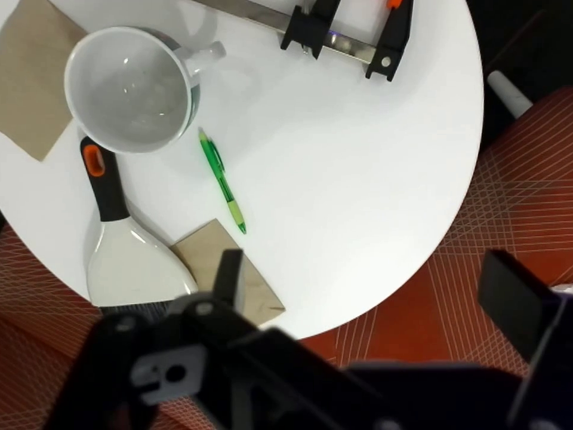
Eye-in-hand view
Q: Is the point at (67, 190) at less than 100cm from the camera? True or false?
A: True
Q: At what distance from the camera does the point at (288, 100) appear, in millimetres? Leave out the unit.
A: 496
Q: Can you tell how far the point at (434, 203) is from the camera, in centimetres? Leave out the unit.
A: 54.9
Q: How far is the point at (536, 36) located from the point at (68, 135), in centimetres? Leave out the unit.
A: 112.6
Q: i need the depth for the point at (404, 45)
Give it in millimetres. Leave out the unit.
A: 447
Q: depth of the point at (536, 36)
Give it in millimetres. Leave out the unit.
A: 1115
